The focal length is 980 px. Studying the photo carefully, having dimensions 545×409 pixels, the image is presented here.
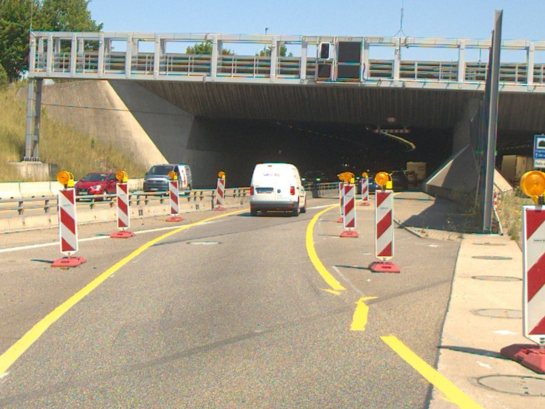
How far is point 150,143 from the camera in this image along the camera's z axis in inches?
3107

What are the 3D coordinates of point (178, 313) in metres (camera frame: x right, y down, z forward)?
(-1.03, 1.13, 10.68)

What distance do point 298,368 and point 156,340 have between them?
5.73 feet

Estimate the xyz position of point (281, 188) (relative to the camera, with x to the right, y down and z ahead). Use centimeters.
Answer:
(30, -54, 3438)

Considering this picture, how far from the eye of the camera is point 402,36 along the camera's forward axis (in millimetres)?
56587

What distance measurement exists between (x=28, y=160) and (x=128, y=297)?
50.7 m

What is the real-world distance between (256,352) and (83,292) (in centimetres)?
447

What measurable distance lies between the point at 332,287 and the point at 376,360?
504 cm

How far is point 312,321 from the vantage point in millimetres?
10310

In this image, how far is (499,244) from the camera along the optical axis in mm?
22658

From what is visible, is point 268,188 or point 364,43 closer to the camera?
point 268,188

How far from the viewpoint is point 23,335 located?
939 cm

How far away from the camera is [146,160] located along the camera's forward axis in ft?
257

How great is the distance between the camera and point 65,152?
68894mm

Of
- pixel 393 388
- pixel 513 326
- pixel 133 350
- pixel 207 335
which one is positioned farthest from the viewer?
pixel 513 326

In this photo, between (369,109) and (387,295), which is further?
(369,109)

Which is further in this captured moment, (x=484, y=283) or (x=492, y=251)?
(x=492, y=251)

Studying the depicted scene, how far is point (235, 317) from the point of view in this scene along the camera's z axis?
10.4 meters

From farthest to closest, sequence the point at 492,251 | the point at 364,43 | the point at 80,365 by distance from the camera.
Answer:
the point at 364,43, the point at 492,251, the point at 80,365

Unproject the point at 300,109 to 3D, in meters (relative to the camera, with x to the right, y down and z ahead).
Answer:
(2.28, -7.41, 79.89)

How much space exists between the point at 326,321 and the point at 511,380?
257cm

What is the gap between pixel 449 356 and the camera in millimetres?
8537

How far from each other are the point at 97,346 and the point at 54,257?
932cm
